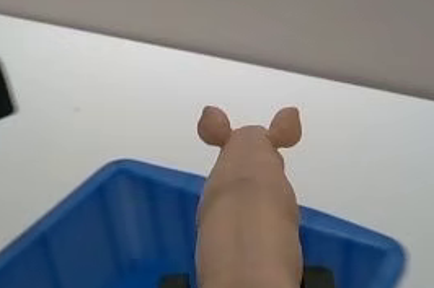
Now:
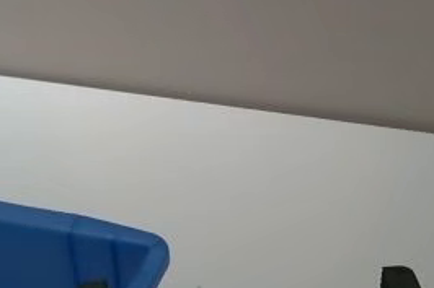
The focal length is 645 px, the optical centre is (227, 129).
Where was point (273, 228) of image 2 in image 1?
out of view
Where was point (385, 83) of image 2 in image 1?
out of view
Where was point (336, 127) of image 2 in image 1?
out of view
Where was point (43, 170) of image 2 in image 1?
hidden
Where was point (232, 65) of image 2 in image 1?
out of view
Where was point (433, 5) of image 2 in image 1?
out of view
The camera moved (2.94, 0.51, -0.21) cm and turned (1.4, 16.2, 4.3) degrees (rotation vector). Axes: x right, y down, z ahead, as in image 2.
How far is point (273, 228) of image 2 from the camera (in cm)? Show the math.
Match in image 1: out of view, so can't triangulate
Depth by eye ~ 43.1 cm
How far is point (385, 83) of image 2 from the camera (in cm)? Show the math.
Match in image 1: out of view, so can't triangulate
Depth by eye ~ 52.9 cm
